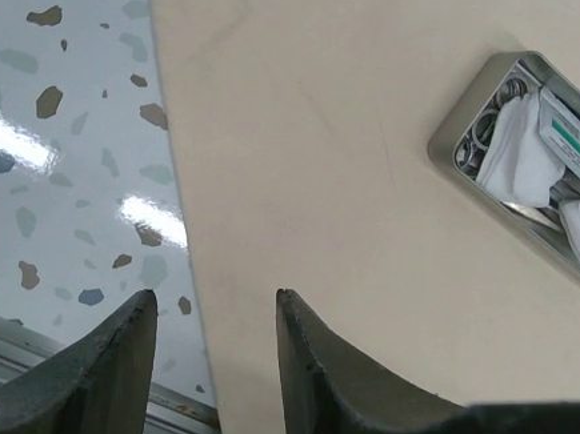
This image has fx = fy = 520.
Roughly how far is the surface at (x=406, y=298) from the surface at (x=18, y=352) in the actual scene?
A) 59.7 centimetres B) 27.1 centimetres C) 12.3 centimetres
B)
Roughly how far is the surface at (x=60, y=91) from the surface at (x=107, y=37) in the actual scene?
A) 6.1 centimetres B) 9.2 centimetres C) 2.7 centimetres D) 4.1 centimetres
D)
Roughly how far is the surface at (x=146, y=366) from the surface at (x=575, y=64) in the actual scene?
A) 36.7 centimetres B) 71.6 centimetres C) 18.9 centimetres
A)
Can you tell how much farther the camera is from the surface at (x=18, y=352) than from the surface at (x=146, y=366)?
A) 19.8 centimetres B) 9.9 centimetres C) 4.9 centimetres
A)
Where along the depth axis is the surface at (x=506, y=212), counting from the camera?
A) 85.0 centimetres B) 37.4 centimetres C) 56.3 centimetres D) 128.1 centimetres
B)
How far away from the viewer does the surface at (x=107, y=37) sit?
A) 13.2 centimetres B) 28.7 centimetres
B)
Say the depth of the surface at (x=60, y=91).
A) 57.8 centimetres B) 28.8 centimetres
B)
